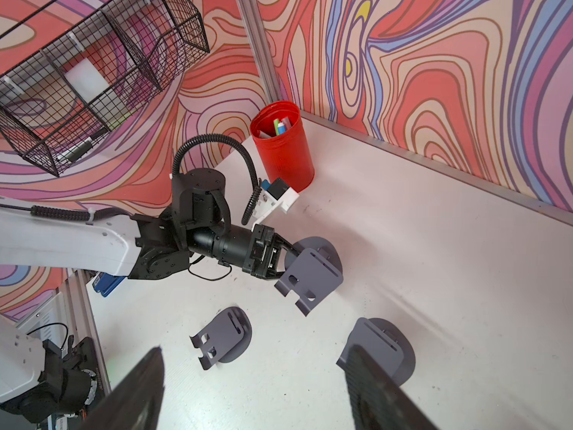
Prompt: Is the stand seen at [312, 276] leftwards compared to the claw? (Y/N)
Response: N.

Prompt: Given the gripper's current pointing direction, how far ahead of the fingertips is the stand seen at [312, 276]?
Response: 8.2 in.

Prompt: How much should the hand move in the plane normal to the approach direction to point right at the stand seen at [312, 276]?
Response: Right: 2.8 in, down: 5.2 in.

